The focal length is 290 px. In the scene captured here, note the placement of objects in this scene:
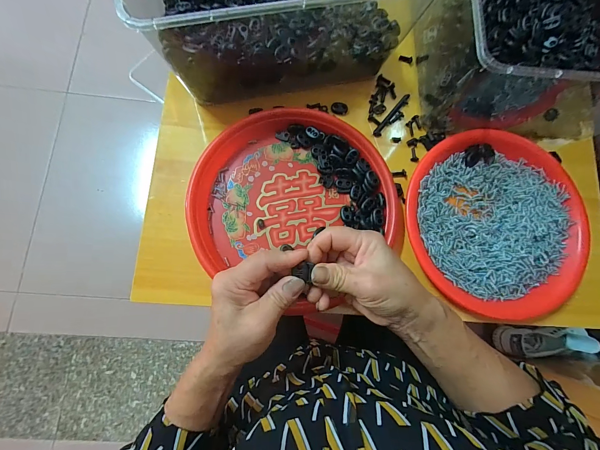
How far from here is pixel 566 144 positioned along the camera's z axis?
1.343 feet

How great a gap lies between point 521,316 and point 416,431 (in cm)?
23.1

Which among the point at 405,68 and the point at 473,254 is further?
the point at 405,68

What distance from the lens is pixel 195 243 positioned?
1.023ft

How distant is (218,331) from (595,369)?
115.1 centimetres

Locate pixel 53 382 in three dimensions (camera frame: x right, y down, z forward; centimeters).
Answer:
(-65.2, 41.6, 75.5)

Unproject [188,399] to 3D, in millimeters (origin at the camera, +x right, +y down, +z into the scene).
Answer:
(-94, 147, 240)

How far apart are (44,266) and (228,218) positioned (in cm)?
77.0

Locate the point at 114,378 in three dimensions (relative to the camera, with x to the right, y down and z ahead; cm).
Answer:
(-49.8, 41.3, 76.9)

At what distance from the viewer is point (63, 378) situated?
2.485 ft

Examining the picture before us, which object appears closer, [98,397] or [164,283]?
[164,283]

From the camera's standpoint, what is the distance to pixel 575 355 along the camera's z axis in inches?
35.63

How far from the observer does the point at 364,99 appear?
388 mm

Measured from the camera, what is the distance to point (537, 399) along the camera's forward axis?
0.252 meters

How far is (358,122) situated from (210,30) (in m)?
0.202

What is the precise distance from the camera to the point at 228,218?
34.3 cm

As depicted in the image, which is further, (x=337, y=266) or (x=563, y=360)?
(x=563, y=360)

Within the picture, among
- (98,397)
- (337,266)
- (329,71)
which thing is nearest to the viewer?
(337,266)

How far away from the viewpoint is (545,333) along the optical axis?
0.771 metres

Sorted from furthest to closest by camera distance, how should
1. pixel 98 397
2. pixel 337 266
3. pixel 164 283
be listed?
1. pixel 98 397
2. pixel 164 283
3. pixel 337 266

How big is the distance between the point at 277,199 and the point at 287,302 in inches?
5.82

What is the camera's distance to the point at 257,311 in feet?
0.755

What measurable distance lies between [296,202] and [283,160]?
0.184 feet
